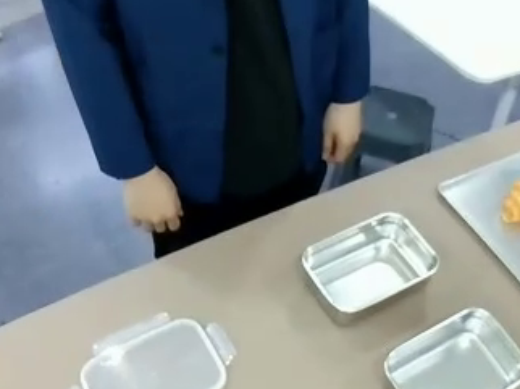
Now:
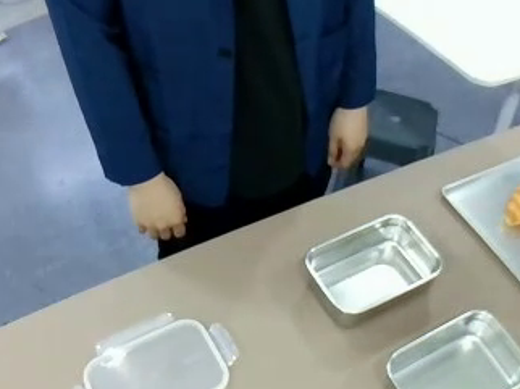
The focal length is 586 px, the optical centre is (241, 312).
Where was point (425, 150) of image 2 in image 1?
[421, 147]
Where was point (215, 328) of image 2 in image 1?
[212, 327]
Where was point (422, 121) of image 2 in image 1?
[418, 118]
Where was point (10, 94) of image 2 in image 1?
[6, 93]
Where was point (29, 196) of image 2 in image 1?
[26, 195]
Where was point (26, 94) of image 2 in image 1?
[22, 93]
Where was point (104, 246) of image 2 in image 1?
[100, 244]
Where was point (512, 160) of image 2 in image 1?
[509, 157]
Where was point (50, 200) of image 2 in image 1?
[47, 200]
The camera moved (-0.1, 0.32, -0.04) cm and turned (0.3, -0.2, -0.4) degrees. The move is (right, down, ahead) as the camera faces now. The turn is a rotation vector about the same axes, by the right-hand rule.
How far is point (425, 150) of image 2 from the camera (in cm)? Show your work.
Same point in image 1: (421, 147)
Lens distortion: too large to triangulate
Depth: about 170.3 cm
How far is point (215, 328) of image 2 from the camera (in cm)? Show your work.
Same point in image 1: (212, 327)
Lens distortion: small
Corrected for the turn = (212, 327) rotated by (-0.3, 0.2, 0.4) degrees = (214, 330)
Disparity in y = 330 - 328 = 2 px, too small to triangulate
Depth: about 83.5 cm
